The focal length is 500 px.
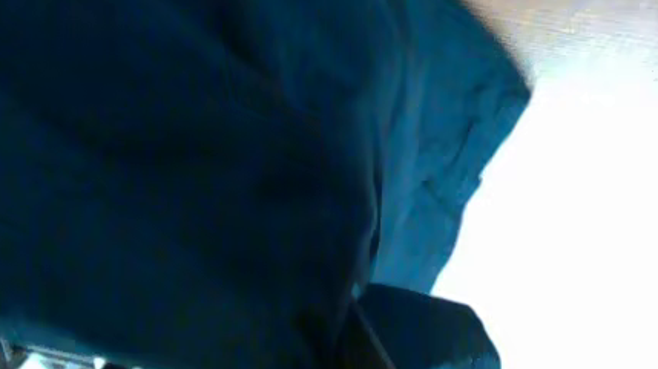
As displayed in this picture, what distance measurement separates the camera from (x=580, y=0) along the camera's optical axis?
259mm

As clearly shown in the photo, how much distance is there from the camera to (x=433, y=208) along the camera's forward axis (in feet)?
1.061

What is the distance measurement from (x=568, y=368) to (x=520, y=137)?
0.663 feet

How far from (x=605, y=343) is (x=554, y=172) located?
0.152m

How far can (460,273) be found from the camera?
35.6 centimetres

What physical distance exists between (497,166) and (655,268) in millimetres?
130

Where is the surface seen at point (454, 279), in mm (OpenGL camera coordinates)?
(90, -68, -360)

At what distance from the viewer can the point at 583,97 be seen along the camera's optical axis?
28.3cm

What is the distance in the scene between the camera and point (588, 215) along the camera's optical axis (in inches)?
12.55

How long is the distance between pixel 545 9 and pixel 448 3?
0.050m

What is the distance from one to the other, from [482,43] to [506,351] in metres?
0.240

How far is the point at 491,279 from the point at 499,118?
123mm

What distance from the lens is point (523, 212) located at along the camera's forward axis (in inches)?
12.78

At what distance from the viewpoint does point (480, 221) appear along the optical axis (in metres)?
0.333

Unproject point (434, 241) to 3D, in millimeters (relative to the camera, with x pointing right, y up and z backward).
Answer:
(71, -38, -337)

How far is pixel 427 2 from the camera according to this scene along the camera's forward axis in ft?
0.872

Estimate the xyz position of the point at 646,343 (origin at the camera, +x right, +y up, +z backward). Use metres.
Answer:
(0.229, -0.115, -0.362)

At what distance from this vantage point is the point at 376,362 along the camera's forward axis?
64mm
